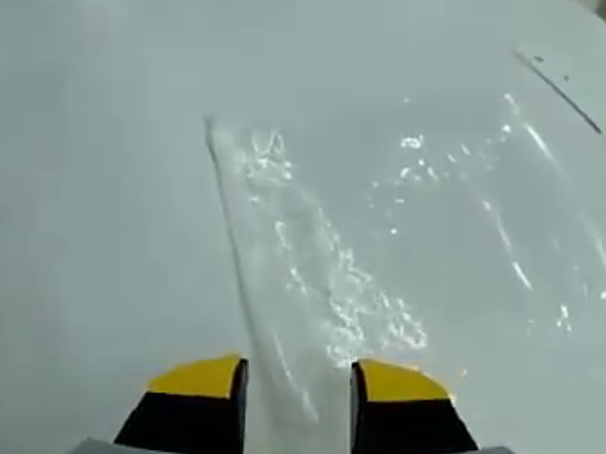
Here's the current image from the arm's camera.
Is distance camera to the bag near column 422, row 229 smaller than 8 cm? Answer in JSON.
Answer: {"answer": false}
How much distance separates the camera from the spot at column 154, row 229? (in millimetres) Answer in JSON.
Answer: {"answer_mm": 155}
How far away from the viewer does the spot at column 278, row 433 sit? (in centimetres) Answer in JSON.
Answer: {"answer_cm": 12.3}
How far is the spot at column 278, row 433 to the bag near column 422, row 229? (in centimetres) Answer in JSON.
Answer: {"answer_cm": 11.4}
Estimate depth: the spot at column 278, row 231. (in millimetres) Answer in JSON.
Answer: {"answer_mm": 166}
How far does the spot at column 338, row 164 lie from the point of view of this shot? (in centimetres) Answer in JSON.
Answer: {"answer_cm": 19.2}
